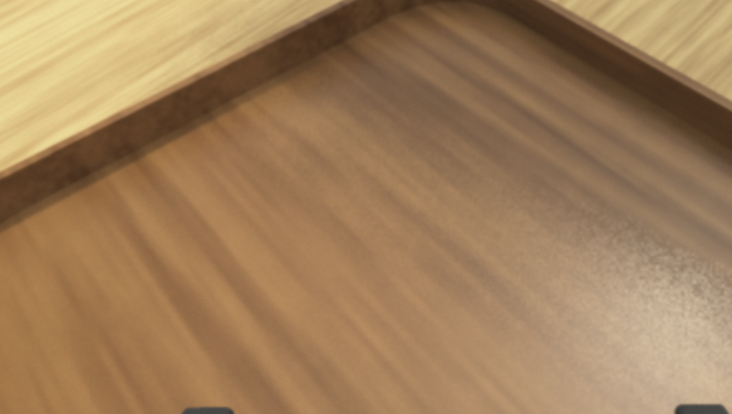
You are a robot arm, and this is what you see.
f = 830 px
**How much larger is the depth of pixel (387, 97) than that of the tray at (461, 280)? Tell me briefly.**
Roughly 5.1 centimeters.

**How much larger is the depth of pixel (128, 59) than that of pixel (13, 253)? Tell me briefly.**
Roughly 6.0 centimeters.

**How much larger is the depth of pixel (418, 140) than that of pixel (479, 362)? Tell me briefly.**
Roughly 5.2 centimeters.

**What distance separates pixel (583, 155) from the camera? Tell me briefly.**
Approximately 21.6 centimeters.

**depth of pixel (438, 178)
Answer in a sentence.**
Its depth is about 22.0 centimeters.

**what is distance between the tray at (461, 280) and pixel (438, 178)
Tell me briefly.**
Roughly 3.5 centimeters.

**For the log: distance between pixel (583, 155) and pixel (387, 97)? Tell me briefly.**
About 6.3 centimeters.

